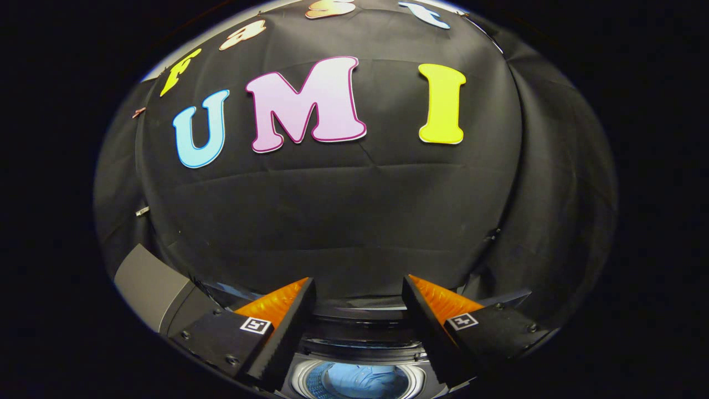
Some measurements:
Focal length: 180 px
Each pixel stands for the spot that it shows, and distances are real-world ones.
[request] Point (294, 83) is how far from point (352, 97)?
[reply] 18.4 centimetres
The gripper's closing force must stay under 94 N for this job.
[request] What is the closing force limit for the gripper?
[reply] 94 N
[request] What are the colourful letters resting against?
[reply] black fabric
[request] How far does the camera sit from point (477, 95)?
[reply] 36.6 centimetres
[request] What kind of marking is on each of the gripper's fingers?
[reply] a black and white square tag
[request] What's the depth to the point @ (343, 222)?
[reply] 58.6 centimetres
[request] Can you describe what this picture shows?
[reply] A fisheye view from a gripper with two orange-and-black fingers shows colourful cut-out letters spelling "Fast UMI" on black cloth.
